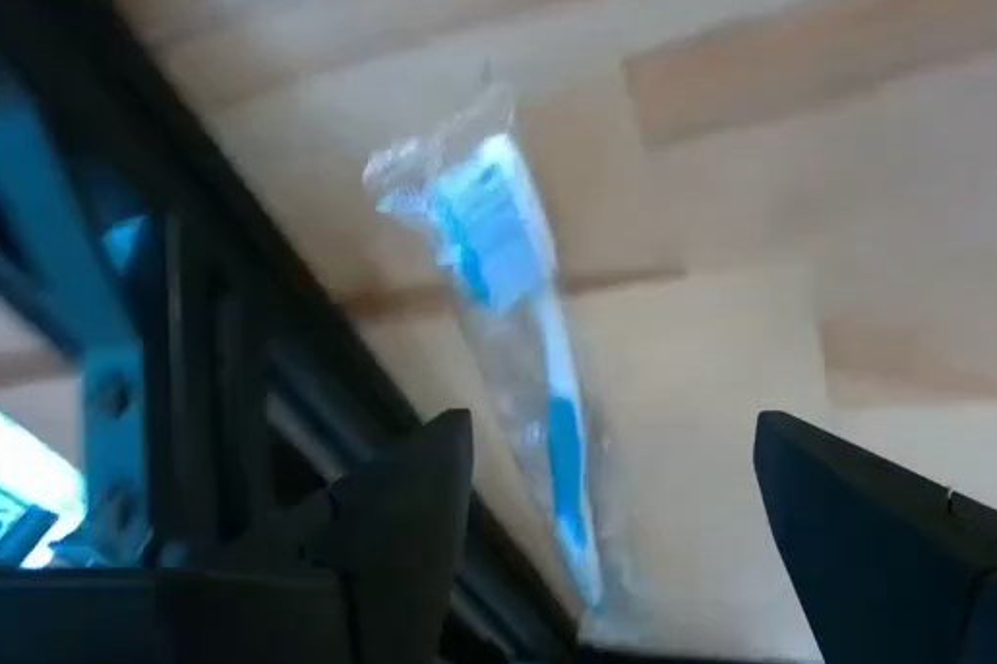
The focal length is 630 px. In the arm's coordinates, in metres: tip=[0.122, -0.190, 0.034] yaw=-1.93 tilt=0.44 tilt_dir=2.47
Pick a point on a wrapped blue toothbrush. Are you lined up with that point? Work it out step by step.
Wrapped blue toothbrush: pixel (515, 337)
Going straight down, the gripper lands at: (618, 331)
Offset right in the picture ≈ -0.021 m
Offset up in the picture ≈ -0.006 m
Picture right, in the arm's axes = (cos(yaw), sin(yaw)) = (cos(-1.93), sin(-1.93)) = (-0.352, -0.936)
Picture up, in the arm's axes = (-sin(yaw), cos(yaw)) = (0.936, -0.352)
Move = offset right * picture right + offset up * picture up = -0.021 * (-0.352, -0.936) + (-0.006) * (0.936, -0.352) = (0.002, 0.022) m
Goal = tip + move = (0.122, -0.190) + (0.002, 0.022) = (0.124, -0.168) m
Distance to move = sqrt(0.002^2 + 0.022^2) = 0.022 m
Lined up (within 0.02 m)? 0.022 >= 0.02, so no
